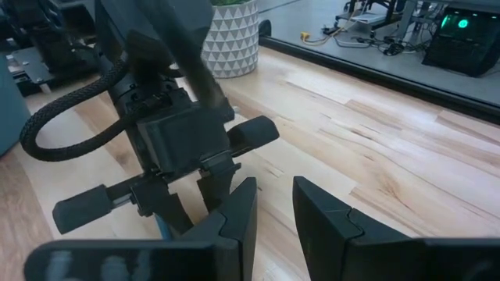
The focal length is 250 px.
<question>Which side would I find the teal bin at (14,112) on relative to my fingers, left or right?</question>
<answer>left</answer>
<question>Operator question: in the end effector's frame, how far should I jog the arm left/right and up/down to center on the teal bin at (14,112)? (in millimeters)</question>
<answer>left: 331 mm; down: 27 mm</answer>
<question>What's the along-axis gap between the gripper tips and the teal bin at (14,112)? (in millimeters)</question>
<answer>roughly 236 mm</answer>
